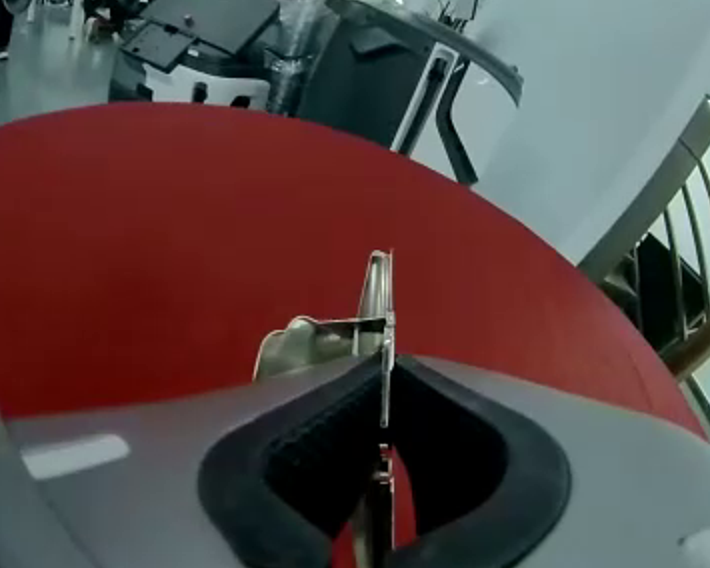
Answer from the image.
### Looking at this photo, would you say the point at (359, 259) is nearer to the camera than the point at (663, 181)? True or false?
True.

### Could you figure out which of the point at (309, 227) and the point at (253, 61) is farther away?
The point at (253, 61).

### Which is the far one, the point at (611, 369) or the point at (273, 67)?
The point at (273, 67).

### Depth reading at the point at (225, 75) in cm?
85.9 cm.

